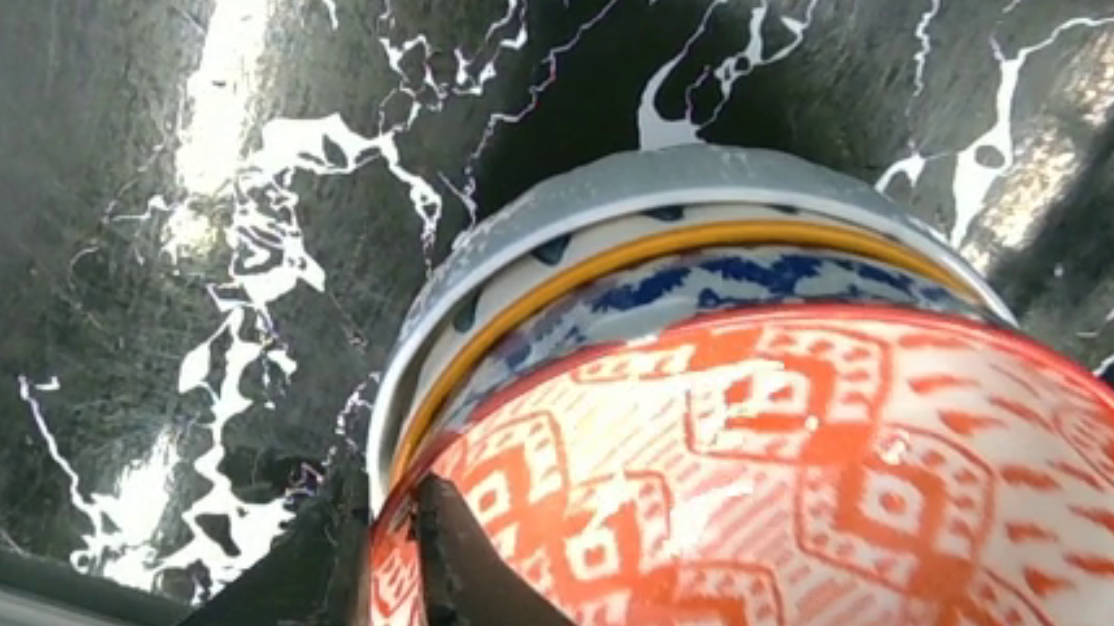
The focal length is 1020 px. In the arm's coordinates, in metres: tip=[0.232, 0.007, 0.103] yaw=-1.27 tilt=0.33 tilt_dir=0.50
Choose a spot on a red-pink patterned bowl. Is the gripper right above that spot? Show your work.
Red-pink patterned bowl: at (829, 492)
Going straight down, the gripper lands at: (434, 229)
Gap right in the picture ≈ 0.069 m
Gap up in the picture ≈ -0.010 m
Picture right, in the arm's axes = (cos(yaw), sin(yaw)) = (cos(-1.27), sin(-1.27)) = (0.296, -0.955)
Picture up, in the arm's axes = (-sin(yaw), cos(yaw)) = (0.955, 0.296)
Move = gap right · picture right + gap up · picture up = 0.069 · (0.296, -0.955) + (-0.010) · (0.955, 0.296) = (0.011, -0.069) m
Target = tip + move = (0.232, 0.007) + (0.011, -0.069) = (0.243, -0.062) m
Length of the move = √(0.011² + (-0.069)²) = 0.070 m
Lined up (within 0.02 m)? 0.070 ≥ 0.02, so no
